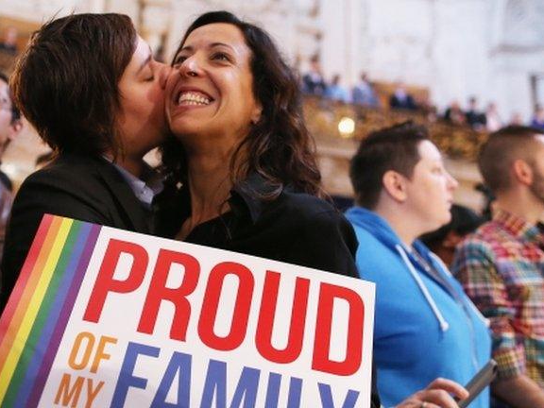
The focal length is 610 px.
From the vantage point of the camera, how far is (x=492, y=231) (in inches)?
94.6

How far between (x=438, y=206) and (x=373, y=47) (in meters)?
13.7

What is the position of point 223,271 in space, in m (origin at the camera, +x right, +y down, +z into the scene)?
(-0.08, 0.11, 0.97)

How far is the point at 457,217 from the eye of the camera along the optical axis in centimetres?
342

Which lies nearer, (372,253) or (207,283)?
(207,283)

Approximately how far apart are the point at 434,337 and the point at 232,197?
0.77m

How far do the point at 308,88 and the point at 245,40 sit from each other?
9.56m

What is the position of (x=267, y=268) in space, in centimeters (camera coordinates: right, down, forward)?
(-1, 10, 98)

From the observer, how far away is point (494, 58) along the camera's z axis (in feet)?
51.4

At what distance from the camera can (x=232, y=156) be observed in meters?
1.45

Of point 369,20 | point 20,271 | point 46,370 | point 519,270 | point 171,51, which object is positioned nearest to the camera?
point 46,370

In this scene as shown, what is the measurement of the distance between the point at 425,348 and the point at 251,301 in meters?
0.86

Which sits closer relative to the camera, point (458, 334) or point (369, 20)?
point (458, 334)

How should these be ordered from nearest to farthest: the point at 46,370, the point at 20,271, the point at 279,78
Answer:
the point at 46,370 < the point at 20,271 < the point at 279,78

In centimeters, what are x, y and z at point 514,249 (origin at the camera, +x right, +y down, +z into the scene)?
(92, 17, 231)

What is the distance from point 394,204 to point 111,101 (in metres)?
1.12

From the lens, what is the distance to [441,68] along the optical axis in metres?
15.4

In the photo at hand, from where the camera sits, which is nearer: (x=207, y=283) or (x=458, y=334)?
(x=207, y=283)

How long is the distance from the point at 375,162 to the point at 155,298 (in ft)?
4.71

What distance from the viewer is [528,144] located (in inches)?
103

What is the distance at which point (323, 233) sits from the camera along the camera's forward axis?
1131 mm

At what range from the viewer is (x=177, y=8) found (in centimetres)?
1330

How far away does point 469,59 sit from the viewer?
15.6m
